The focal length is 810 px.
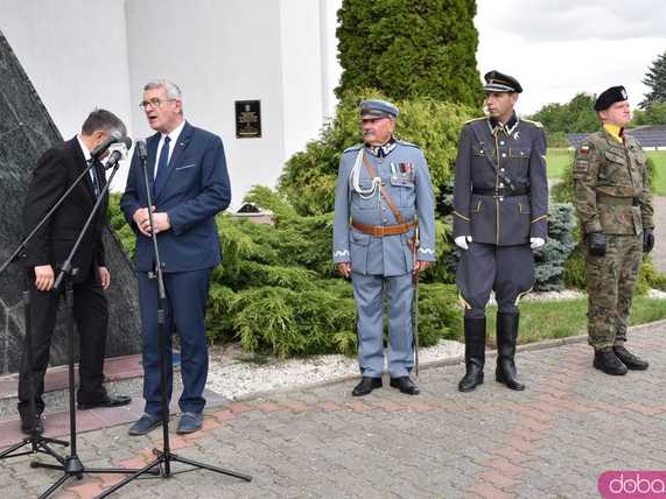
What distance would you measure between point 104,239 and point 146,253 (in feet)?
3.54

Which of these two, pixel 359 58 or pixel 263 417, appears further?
pixel 359 58

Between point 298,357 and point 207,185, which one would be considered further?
point 298,357

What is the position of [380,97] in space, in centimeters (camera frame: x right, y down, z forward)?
(52, -167, 888)

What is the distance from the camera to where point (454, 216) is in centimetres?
557

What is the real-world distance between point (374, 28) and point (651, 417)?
6.28 meters

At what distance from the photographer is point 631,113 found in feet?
19.1

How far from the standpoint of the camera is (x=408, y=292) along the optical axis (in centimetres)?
545

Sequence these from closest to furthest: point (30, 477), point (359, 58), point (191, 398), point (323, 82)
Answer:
point (30, 477), point (191, 398), point (359, 58), point (323, 82)

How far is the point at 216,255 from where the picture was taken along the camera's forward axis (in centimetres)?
478

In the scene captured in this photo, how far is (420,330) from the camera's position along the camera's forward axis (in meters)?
6.48

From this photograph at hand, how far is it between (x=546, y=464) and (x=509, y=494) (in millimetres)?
447

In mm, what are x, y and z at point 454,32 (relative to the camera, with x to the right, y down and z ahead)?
(1450, -2601, 9678)

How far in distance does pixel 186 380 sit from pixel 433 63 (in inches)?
238

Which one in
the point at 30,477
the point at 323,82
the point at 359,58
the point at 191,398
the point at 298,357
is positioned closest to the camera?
the point at 30,477

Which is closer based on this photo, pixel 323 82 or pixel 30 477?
pixel 30 477

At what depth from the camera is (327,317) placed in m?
6.33

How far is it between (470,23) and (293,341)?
5428 mm

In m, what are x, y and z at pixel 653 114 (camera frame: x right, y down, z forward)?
(30.13, -12.66, 76.22)

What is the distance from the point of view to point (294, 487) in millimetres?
3907

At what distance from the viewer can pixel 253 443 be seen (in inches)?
177

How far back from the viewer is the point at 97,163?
4815 millimetres

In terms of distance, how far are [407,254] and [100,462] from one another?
92.0 inches
